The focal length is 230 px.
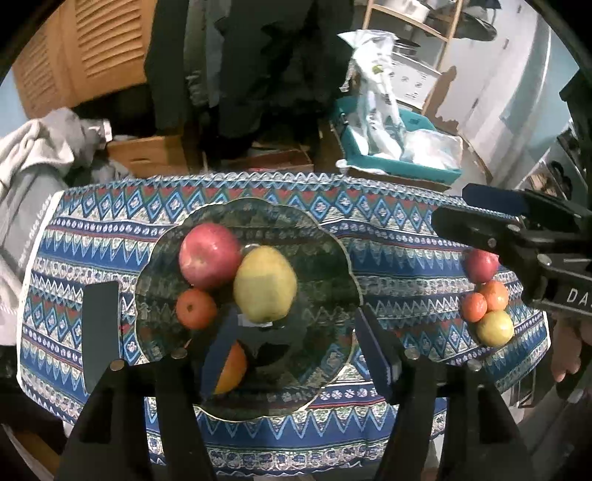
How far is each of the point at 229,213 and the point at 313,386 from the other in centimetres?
23.1

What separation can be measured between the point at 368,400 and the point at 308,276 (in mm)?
165

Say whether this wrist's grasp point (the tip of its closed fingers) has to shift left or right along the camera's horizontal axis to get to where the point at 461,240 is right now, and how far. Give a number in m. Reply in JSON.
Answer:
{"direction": "right", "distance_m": 0.086}

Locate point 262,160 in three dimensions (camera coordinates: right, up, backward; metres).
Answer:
(-0.107, 0.295, -0.711)

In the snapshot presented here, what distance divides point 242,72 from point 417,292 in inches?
19.41

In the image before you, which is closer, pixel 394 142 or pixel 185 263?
pixel 185 263

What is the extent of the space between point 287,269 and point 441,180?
0.538 meters

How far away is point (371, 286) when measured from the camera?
0.269 meters

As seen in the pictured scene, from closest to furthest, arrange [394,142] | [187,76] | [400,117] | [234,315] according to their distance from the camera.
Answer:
1. [234,315]
2. [187,76]
3. [394,142]
4. [400,117]

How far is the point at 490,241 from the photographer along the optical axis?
75mm

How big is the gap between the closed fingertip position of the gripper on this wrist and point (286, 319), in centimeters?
13.6

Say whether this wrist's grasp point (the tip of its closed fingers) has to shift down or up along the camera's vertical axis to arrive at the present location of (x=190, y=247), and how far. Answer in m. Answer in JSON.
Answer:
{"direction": "up", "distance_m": 0.037}

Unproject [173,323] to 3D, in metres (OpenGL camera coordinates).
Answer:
(-0.149, -0.091, -0.241)

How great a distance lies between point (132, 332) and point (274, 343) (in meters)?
0.188

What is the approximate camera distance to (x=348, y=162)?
0.476m

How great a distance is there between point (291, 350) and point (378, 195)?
0.267 metres

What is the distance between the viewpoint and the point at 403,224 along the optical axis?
342 mm

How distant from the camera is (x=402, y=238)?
33.0 cm

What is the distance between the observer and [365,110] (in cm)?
44.6

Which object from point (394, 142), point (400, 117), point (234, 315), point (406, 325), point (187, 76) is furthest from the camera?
point (400, 117)

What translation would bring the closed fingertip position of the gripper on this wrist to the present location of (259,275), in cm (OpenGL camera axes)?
(-3.3, 1.0, -8.4)

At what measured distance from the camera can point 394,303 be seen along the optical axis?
272mm

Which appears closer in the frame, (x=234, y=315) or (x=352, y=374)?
(x=234, y=315)

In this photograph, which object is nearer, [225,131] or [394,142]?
[225,131]

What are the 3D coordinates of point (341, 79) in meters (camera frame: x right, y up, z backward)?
(0.106, 0.379, -0.396)

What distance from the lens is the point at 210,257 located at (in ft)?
0.740

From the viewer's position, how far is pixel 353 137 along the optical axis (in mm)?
453
